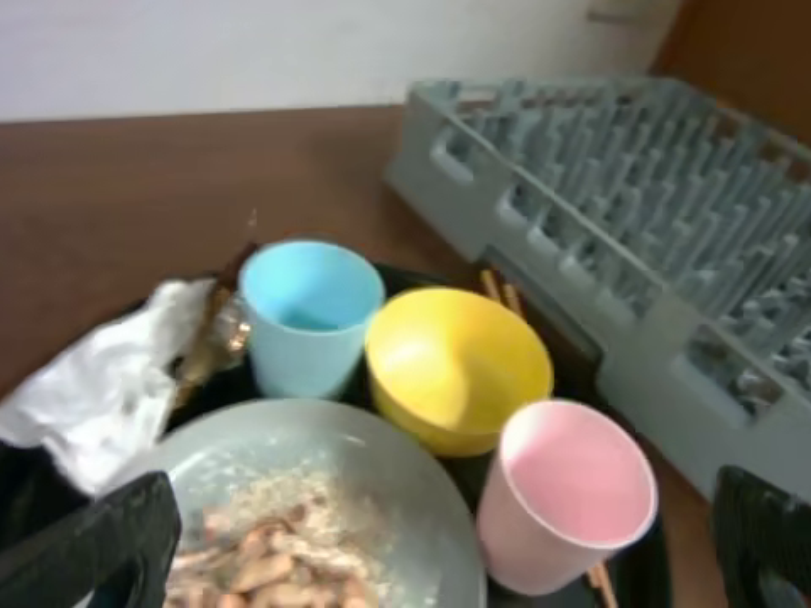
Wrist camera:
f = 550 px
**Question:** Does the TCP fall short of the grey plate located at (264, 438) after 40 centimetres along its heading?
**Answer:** no

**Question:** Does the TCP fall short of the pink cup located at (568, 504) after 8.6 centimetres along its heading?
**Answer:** yes

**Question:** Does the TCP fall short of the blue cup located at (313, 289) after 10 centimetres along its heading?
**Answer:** yes

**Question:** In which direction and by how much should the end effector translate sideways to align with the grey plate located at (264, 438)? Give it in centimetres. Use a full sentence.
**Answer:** The left/right displacement of the grey plate located at (264, 438) relative to the tool tip is 10.2 centimetres left.

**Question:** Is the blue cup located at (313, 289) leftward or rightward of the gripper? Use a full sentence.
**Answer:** The side of the gripper that the blue cup located at (313, 289) is on is the left.

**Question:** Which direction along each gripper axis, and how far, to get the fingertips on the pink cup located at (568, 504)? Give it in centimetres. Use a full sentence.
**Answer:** In gripper coordinates, the offset from the fingertips to the pink cup located at (568, 504) is 7.1 centimetres right, 17.2 centimetres down and 16.5 centimetres forward.

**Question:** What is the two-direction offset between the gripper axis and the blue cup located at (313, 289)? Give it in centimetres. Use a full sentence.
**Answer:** To center the blue cup located at (313, 289) on the tool axis, the gripper moves 8.3 centimetres left and 6.9 centimetres down.

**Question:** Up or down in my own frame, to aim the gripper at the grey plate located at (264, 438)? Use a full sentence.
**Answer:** In the gripper's own frame, pointing straight at the grey plate located at (264, 438) requires the gripper to move down.

